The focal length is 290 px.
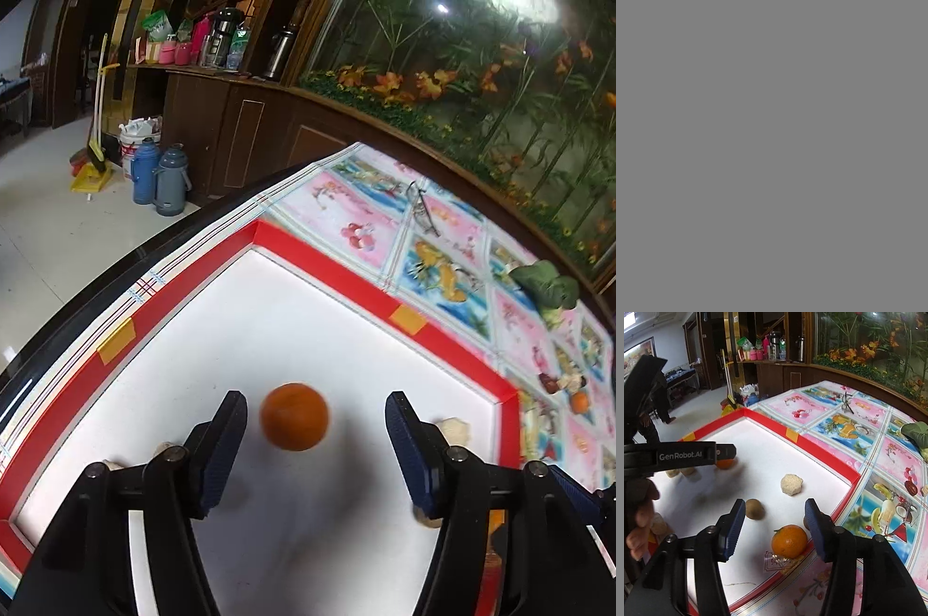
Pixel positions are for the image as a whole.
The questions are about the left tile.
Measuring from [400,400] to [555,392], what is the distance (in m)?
0.31

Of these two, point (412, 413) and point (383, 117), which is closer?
point (412, 413)

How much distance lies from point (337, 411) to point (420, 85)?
119.2 centimetres

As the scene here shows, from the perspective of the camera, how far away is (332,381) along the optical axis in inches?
6.52

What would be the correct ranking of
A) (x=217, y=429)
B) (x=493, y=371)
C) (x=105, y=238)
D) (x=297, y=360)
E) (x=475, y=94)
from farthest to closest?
(x=105, y=238) > (x=475, y=94) > (x=493, y=371) > (x=297, y=360) > (x=217, y=429)

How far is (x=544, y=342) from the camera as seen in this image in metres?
0.31

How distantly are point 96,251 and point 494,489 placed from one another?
140.2 cm

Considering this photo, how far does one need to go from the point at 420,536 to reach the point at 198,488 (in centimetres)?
13.3

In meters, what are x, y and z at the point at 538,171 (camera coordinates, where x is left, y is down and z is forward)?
(-0.955, -0.590, 0.838)

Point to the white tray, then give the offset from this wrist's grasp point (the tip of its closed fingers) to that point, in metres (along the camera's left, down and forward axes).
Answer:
(301,303), offset (0.008, -0.043, 0.066)

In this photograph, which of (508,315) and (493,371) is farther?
(508,315)

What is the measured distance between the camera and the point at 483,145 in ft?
2.93

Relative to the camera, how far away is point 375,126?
96.0 cm

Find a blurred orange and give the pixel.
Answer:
(294, 416)

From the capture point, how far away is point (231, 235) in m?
0.18

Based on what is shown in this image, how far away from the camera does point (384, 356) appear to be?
19.3 cm

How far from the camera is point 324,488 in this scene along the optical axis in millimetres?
124

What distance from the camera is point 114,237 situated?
43.22 inches

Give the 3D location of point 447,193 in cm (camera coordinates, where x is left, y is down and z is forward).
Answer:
(-24.7, -20.8, 45.2)
